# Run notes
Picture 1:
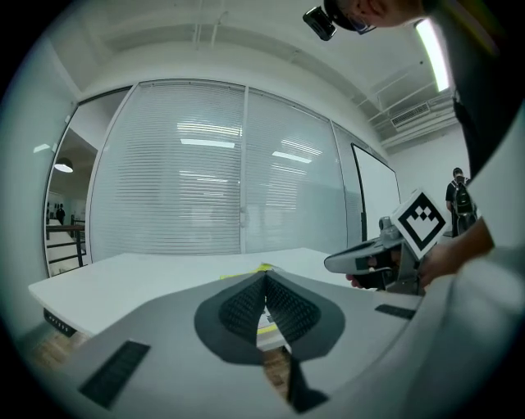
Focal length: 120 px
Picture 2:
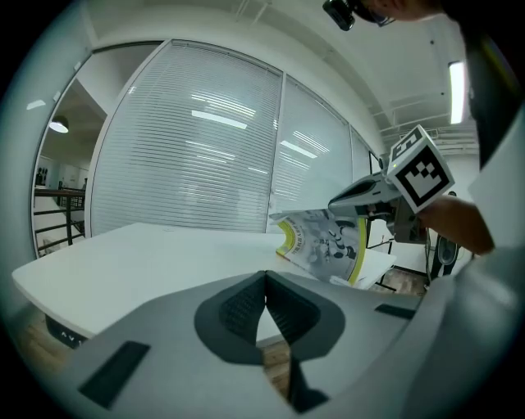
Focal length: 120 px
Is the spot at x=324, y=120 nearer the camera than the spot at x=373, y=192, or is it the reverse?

For the spot at x=324, y=120 versus the spot at x=373, y=192, closer to the camera is the spot at x=373, y=192.

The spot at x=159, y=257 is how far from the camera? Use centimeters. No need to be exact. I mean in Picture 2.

Measured from the camera, the spot at x=159, y=257 is 24 centimeters away.

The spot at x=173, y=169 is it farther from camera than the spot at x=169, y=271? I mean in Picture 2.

yes

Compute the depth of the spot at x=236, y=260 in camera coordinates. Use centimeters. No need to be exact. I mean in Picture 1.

From where the picture was taken, the spot at x=236, y=260 is about 60 centimeters away.

